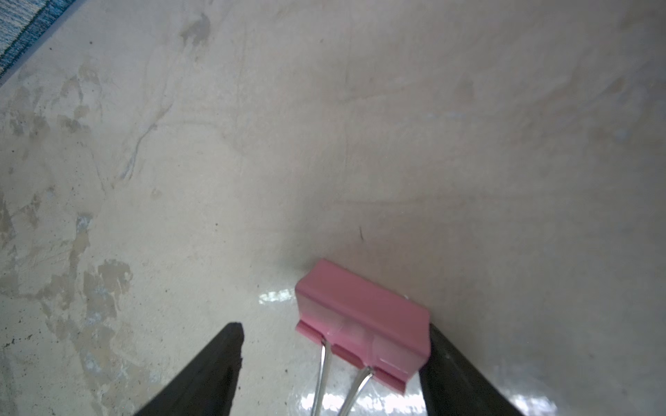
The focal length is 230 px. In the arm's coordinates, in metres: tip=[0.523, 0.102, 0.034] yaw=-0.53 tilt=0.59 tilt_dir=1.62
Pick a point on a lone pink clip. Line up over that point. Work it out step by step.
Lone pink clip: pixel (364, 317)
Where the gripper would land: (334, 334)
Gap right in the image ~ 0.013 m
Gap up in the image ~ 0.011 m
Image right, in the arm's axes = (cos(yaw), sin(yaw)) = (cos(-0.53), sin(-0.53)) = (0.863, -0.506)
Image up, in the arm's axes = (-sin(yaw), cos(yaw)) = (0.506, 0.863)
Move = gap right * image right + gap up * image up = 0.013 * (0.863, -0.506) + 0.011 * (0.506, 0.863) = (0.017, 0.003) m
New position = tip + move = (0.523, 0.102) + (0.017, 0.003) = (0.540, 0.105) m
Length of the move = sqrt(0.017**2 + 0.003**2) = 0.017 m
Lined up before the move (within 0.02 m)? 0.017 < 0.02, so yes
